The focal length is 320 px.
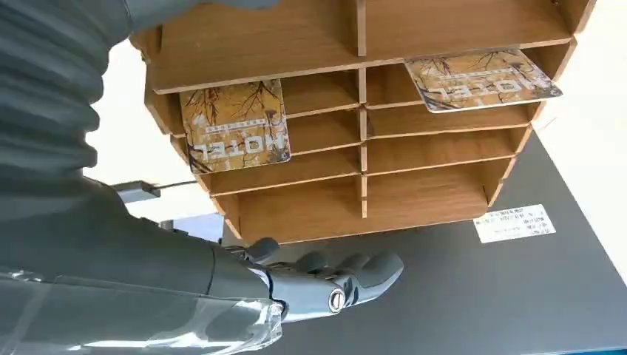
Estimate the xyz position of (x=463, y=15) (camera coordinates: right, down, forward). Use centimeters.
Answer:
(7.5, -8.2, 15.8)

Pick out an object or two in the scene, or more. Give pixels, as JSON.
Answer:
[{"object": "wooden rack", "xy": [355, 185]}]

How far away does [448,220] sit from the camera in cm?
24.6

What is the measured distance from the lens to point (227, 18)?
165 millimetres

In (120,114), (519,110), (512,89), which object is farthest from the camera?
(120,114)

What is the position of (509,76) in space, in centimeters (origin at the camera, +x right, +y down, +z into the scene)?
(8.4, -4.5, 13.6)

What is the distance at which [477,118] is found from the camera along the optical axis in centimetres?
18.5

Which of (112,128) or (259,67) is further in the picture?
(112,128)

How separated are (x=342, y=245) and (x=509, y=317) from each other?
0.15m

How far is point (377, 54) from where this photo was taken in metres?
0.15

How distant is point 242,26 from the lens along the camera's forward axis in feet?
0.53

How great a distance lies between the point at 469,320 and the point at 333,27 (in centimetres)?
25.0

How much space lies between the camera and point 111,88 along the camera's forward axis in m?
0.27

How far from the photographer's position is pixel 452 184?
0.833 feet

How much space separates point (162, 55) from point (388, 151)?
0.468 ft

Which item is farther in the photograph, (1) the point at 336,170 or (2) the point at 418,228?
(2) the point at 418,228

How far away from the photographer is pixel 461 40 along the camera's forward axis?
0.501 ft

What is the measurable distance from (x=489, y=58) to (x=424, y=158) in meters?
0.07
